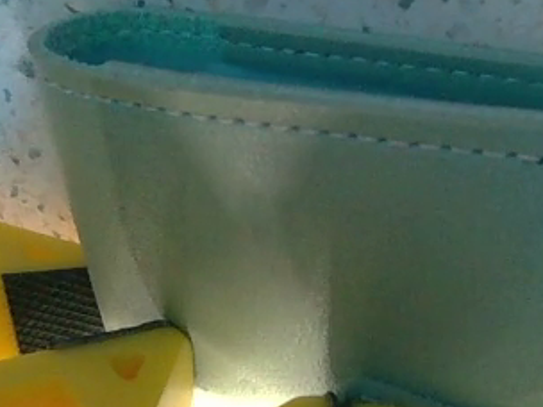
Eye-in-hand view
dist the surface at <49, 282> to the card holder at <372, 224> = 2.2in
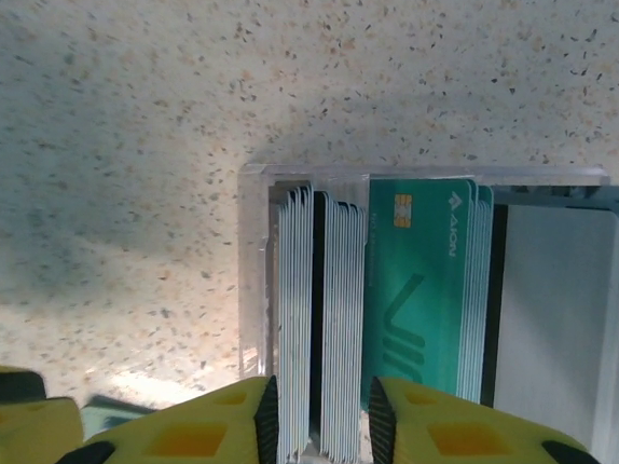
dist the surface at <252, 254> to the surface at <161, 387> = 3.1in
